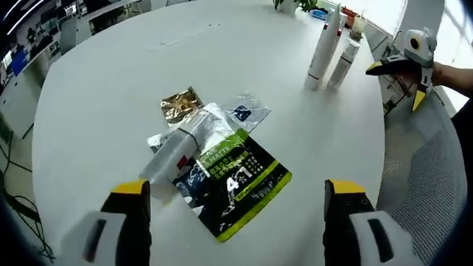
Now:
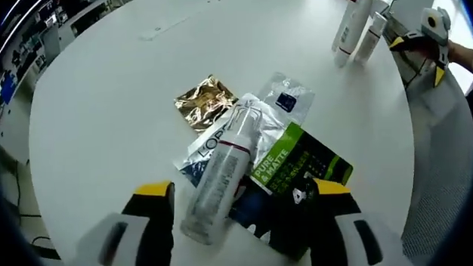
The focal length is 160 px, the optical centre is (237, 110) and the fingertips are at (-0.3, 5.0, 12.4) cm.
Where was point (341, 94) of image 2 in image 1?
[299, 112]
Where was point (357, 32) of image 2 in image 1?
[322, 58]
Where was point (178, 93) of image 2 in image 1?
[163, 97]
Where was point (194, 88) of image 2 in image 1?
[176, 95]
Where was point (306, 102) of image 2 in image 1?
[260, 115]
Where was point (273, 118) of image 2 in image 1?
[226, 123]
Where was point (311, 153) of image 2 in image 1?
[251, 154]
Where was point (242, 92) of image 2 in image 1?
[209, 101]
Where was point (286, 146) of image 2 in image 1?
[230, 144]
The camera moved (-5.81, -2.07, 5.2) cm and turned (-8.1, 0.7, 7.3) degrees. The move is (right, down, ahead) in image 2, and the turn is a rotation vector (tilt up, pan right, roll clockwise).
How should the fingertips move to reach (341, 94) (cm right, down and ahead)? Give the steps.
Same point in image 1: (299, 112)
Lens distortion: too large to triangulate
Estimated depth ~ 20.7 cm
Right of the camera ~ 15.8 cm
Down from the camera ~ -2.6 cm
Offset = (right, down, depth) - fingertips = (15.8, -2.6, 20.7) - (-0.3, 5.0, 12.4) = (16.1, -7.6, 8.3) cm
Between the fingers? no
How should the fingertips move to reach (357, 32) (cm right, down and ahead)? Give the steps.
Same point in image 1: (322, 58)
Lens distortion: too large to triangulate
Estimated depth ~ 18.0 cm
Right of the camera ~ 19.2 cm
Down from the camera ~ -12.7 cm
Offset = (right, down, depth) - fingertips = (19.2, -12.7, 18.0) - (-0.3, 5.0, 12.4) = (19.5, -17.7, 5.6) cm
Between the fingers? no
